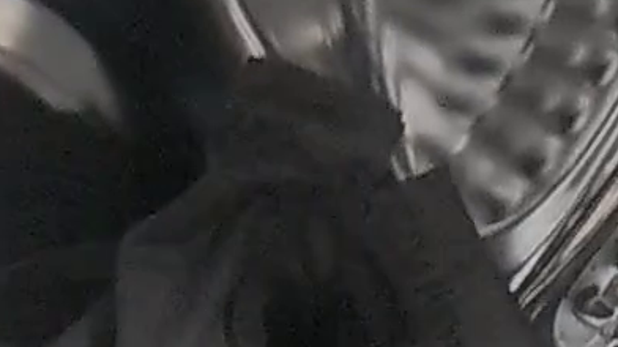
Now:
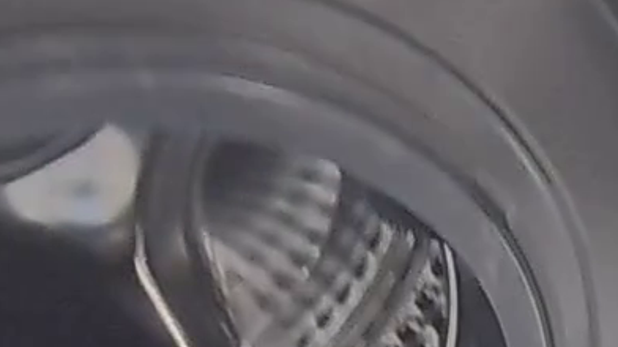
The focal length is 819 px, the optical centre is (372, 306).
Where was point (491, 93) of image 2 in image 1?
out of view
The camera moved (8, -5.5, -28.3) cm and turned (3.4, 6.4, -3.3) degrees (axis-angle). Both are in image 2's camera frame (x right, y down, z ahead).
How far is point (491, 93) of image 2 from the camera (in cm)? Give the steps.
Same point in image 1: out of view, so can't triangulate
Depth by eye ~ 22.3 cm
